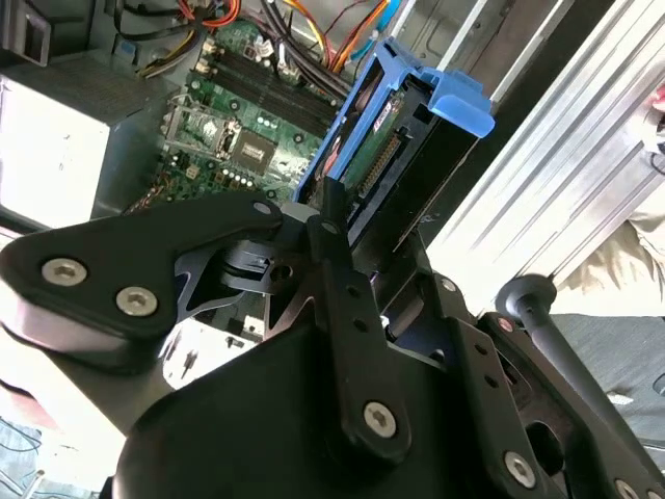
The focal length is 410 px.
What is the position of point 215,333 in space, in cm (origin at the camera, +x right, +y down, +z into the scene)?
(-10.9, 8.1, 38.9)

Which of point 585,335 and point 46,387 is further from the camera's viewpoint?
point 585,335

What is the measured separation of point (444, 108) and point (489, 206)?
412 mm

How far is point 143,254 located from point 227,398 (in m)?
0.033

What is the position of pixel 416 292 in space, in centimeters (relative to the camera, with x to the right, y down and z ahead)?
(2.6, 1.4, 12.6)

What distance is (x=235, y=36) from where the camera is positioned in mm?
396

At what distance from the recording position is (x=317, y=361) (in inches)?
3.07

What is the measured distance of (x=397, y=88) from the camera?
0.444 ft

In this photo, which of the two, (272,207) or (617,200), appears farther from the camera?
(617,200)

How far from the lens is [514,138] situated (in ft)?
1.476

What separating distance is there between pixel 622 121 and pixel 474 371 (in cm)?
48.0

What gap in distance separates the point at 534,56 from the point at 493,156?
66mm

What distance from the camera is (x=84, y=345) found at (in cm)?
6.4

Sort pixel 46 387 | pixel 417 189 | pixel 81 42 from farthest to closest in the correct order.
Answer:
pixel 81 42 → pixel 417 189 → pixel 46 387

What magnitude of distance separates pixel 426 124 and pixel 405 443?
91 millimetres

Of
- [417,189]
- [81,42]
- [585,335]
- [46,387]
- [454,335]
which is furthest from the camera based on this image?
[585,335]

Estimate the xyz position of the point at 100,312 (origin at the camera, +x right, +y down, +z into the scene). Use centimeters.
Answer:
(-3.6, 1.0, 6.4)

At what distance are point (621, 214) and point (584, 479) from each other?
0.518 meters

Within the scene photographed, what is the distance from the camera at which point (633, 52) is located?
40.2 centimetres

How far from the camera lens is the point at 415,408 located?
0.078 metres

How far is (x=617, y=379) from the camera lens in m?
1.823

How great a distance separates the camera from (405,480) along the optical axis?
0.210ft

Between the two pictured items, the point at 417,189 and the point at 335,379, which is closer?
the point at 335,379
